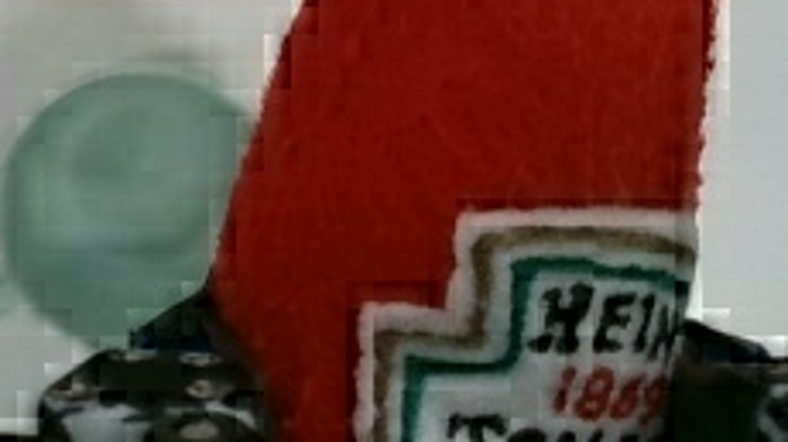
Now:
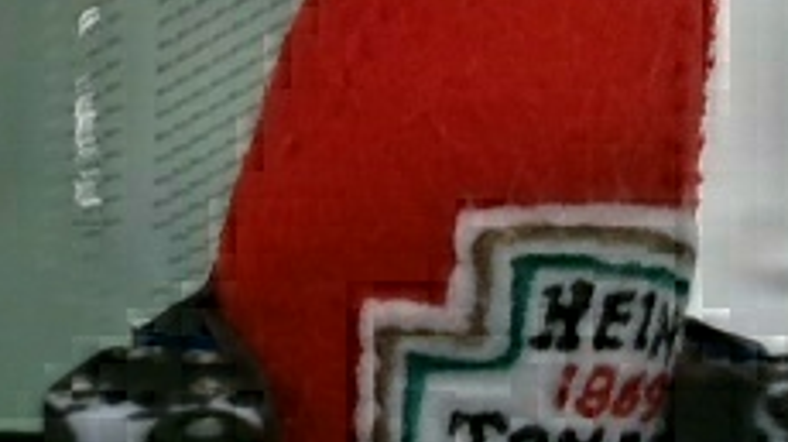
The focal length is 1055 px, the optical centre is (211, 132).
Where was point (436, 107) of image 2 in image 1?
moved
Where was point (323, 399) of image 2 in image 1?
moved
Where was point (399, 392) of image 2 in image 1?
moved
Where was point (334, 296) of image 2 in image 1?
moved
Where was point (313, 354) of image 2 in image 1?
moved
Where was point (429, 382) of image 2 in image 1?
moved
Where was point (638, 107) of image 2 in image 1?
moved
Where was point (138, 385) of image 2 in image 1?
on the gripper
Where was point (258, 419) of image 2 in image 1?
on the gripper
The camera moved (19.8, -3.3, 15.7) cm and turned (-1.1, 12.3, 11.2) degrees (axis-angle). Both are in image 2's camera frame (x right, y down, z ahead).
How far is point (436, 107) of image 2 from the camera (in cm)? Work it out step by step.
Match in image 1: it moved, so can't triangulate
Estimated depth ≈ 11.6 cm
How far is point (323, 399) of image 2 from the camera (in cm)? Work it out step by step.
Match in image 1: it moved, so can't triangulate
Estimated depth ≈ 12.1 cm
